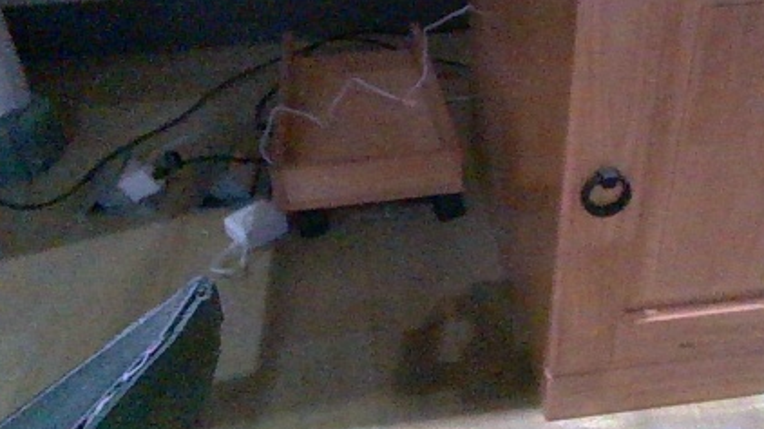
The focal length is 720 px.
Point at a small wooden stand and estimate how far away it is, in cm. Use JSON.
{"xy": [395, 165], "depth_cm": 93.3}
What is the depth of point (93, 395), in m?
0.075
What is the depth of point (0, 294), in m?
0.919
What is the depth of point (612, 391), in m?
0.669
